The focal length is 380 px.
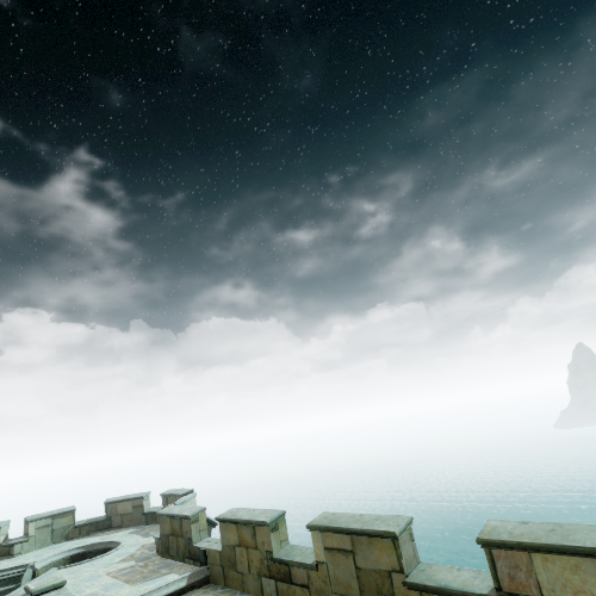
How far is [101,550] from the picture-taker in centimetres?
1617

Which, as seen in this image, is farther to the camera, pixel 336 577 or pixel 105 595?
pixel 105 595

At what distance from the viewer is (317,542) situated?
8.23 meters

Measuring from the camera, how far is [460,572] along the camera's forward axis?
21.7 feet

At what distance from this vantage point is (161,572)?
1114 cm

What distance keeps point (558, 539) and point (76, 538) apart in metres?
21.7

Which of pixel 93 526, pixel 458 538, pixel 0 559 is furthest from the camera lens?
pixel 458 538

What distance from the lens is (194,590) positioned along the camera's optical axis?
10.2 meters

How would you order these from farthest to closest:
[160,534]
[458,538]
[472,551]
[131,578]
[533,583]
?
[458,538] → [472,551] → [160,534] → [131,578] → [533,583]

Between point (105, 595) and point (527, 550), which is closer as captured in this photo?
point (527, 550)

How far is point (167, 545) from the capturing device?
12.6 metres

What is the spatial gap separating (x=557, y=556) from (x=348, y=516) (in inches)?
156

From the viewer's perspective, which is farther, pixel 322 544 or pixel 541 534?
pixel 322 544

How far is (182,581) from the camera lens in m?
10.2

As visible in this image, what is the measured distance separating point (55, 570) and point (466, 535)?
3511 inches

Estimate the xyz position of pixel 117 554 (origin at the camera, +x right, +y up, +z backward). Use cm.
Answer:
(-714, -1021, -1395)

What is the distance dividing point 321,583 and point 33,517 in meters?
17.1

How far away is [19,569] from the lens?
557 inches

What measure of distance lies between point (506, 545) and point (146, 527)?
1846 centimetres

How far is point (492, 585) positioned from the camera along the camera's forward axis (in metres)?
6.07

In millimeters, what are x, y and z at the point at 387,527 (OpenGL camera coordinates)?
(1676, -4482, -7244)

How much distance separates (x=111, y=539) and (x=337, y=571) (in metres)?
14.4

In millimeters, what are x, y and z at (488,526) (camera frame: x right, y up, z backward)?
(3082, -3833, -6347)
